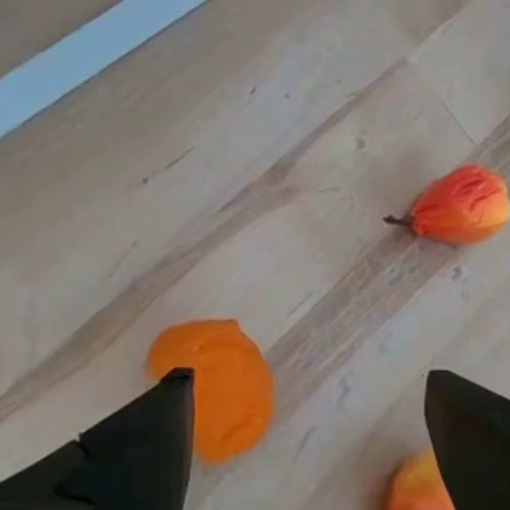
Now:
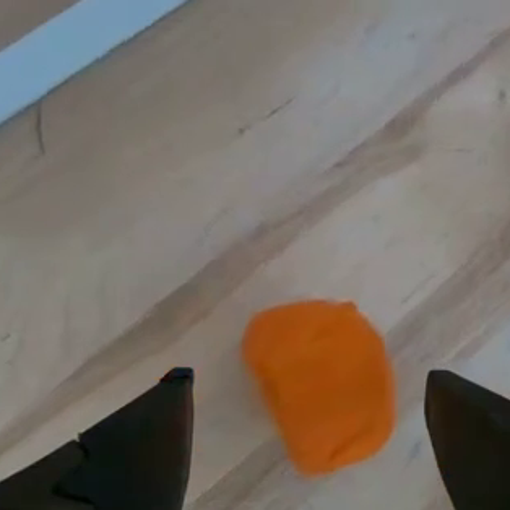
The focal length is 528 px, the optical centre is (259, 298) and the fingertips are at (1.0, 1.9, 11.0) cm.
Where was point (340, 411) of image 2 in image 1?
[225, 406]
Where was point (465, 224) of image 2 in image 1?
[337, 250]
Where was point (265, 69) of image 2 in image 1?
[164, 128]
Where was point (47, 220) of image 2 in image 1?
out of view
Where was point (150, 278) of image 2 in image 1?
[69, 308]
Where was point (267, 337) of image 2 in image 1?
[169, 351]
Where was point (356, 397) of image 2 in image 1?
[238, 393]
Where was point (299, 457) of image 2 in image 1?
[199, 449]
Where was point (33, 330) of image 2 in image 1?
out of view
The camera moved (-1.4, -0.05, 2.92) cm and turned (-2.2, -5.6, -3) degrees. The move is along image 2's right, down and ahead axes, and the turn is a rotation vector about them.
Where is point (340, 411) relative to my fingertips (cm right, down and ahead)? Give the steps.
Match in image 1: (225, 406)
Lens distortion: small
With the camera's turn undone = (225, 406) rotated by (2.2, 5.6, 3) degrees = (272, 384)
Disparity in x = 272 - 340 = -68 px
Pixels from centre = 272 - 259 = 13 px
Depth = (focal length × move right - pixels from centre × move ahead) / disparity = (528 × (-1.4) - 13 × 2.92) / (-68) = (-739.2 - 37.96) / (-68) = -777.16 / (-68) = 11.4 cm
Right of the camera = (x - centre x) × depth / focal length = (340 - 259) × 11.4 / 528 = 1.7 cm
Down from the camera = (y - centre y) × depth / focal length = (411 - 298) × 11.4 / 528 = 2.4 cm
From the fingertips = (right, down, depth) - fingertips = (1.7, 2.4, 11.4) - (1.0, 1.9, 11.0) = (0.7, 0.5, 0.4) cm
Between the fingers? yes
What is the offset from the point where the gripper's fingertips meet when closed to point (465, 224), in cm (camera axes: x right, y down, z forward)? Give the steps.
Match in image 1: (337, 250)
Lens distortion: small
With the camera's turn undone = (337, 250) rotated by (2.2, 5.6, 3) degrees = (394, 234)
Disparity in x = 394 - 465 = -71 px
Pixels from centre = 394 - 259 = 135 px
Depth = (focal length × move right - pixels from centre × move ahead) / disparity = (528 × (-1.4) - 135 × 2.92) / (-71) = (-739.2 - 394.2) / (-71) = -1133.4 / (-71) = 16.0 cm
Right of the camera = (x - centre x) × depth / focal length = (465 - 259) × 16.0 / 528 = 6.2 cm
Down from the camera = (y - centre y) × depth / focal length = (224 - 298) × 16.0 / 528 = -2.2 cm
From the fingertips = (right, down, depth) - fingertips = (6.2, -2.2, 16.0) - (1.0, 1.9, 11.0) = (5.2, -4.1, 5.0) cm
Between the fingers? no
